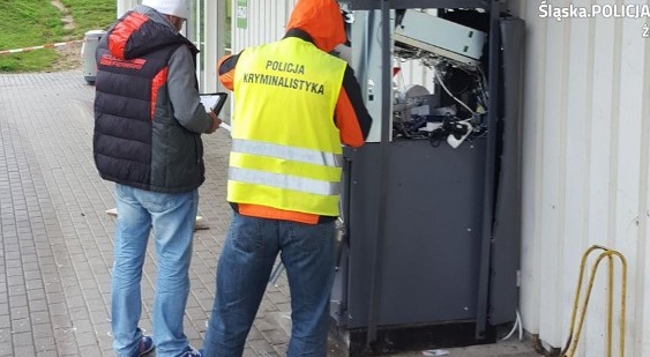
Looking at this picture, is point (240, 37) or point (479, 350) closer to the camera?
point (479, 350)

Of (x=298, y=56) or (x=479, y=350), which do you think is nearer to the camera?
(x=298, y=56)

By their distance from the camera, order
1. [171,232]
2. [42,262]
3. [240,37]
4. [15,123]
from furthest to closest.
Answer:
[15,123]
[240,37]
[42,262]
[171,232]

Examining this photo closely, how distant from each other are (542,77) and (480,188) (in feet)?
2.16

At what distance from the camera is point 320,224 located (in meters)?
4.01

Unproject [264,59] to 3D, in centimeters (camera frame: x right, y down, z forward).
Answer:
(-25, -49, 397)

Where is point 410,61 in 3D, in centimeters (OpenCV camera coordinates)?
(53, -72, 600)

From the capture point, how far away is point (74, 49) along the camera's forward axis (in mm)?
27105

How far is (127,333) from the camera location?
5010 mm

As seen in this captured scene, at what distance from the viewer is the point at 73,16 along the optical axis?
3125cm

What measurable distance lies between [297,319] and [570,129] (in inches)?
68.4

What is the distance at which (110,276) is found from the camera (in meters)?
6.68

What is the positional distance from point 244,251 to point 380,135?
46.6 inches

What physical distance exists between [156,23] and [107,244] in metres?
3.36

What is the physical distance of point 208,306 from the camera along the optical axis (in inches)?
239

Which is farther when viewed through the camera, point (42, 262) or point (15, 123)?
point (15, 123)

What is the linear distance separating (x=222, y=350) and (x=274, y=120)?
1019mm

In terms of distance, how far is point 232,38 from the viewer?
505 inches

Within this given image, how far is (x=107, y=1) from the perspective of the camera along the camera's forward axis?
32396mm

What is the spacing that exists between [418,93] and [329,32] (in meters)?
1.37

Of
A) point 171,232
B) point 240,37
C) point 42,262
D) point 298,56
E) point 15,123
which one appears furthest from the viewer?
point 15,123

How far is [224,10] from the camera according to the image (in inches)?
531

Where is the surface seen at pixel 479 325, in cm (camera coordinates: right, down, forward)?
(84, 80, 527)
